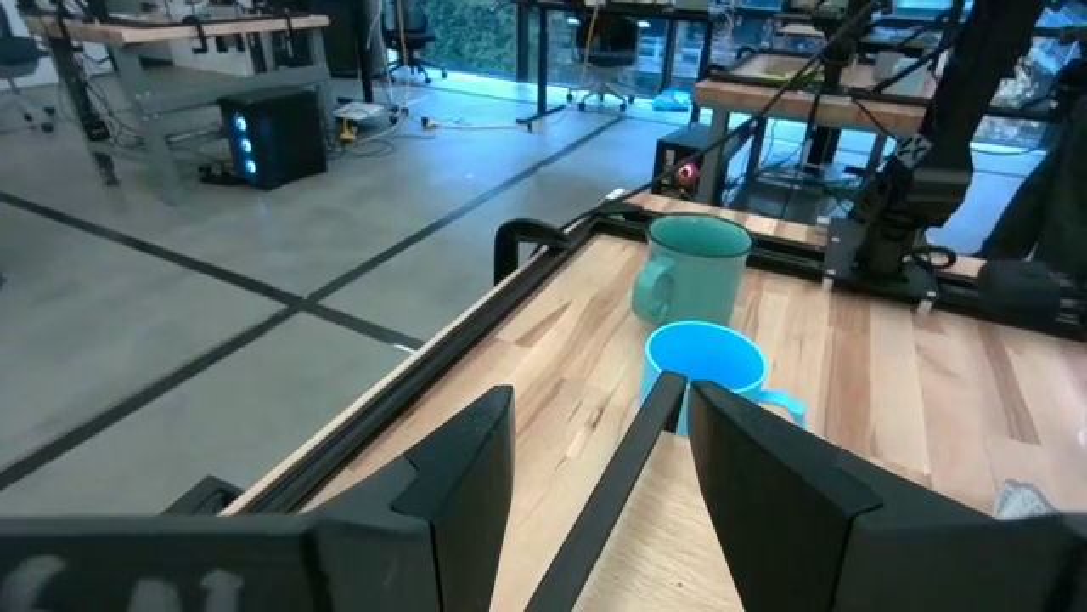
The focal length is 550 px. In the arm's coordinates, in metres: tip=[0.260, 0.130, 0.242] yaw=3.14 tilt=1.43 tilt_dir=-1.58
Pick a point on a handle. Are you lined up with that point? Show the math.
Handle: pixel (651, 294)
Going straight down, the gripper lands: below the picture
Offset right in the picture ≈ 0.097 m
Offset up in the picture ≈ 0.399 m
Picture right, in the arm's axes = (cos(yaw), sin(yaw)) = (cos(3.14), sin(3.14)) = (-1.000, 0.002)
Picture up, in the arm's axes = (-sin(yaw), cos(yaw)) = (-0.002, -1.000)
Move = offset right · picture right + offset up · picture up = 0.097 · (-1.000, 0.002) + 0.399 · (-0.002, -1.000) = (-0.098, -0.399) m
Goal = tip + move = (0.260, 0.130) + (-0.098, -0.399) = (0.162, -0.269) m
Length of the move = √((-0.098)² + (-0.399)²) = 0.411 m
Lined up (within 0.02 m)? 0.411 ≥ 0.02, so no
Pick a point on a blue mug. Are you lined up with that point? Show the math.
Blue mug: pixel (697, 349)
Going straight down, the gripper lands: below the picture
Offset right in the picture ≈ 0.113 m
Offset up in the picture ≈ 0.281 m
Picture right, in the arm's axes = (cos(yaw), sin(yaw)) = (cos(3.14), sin(3.14)) = (-1.000, 0.002)
Picture up, in the arm's axes = (-sin(yaw), cos(yaw)) = (-0.002, -1.000)
Move = offset right · picture right + offset up · picture up = 0.113 · (-1.000, 0.002) + 0.281 · (-0.002, -1.000) = (-0.114, -0.281) m
Goal = tip + move = (0.260, 0.130) + (-0.114, -0.281) = (0.146, -0.151) m
Length of the move = √((-0.114)² + (-0.281)²) = 0.303 m
Lined up (within 0.02 m)? 0.303 ≥ 0.02, so no
